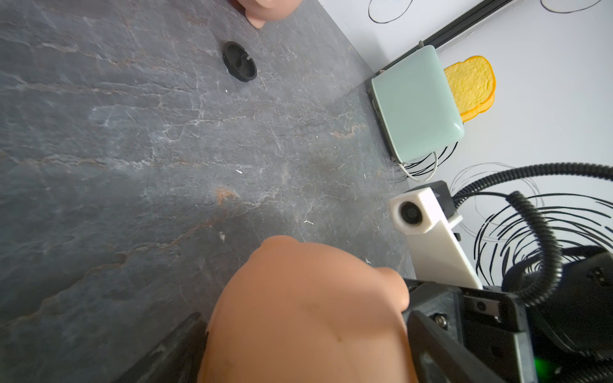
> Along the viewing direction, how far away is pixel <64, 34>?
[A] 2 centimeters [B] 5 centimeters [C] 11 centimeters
C
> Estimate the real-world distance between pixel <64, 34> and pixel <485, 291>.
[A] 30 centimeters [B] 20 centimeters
A
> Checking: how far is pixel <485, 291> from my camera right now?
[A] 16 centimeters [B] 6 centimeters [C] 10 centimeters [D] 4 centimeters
A
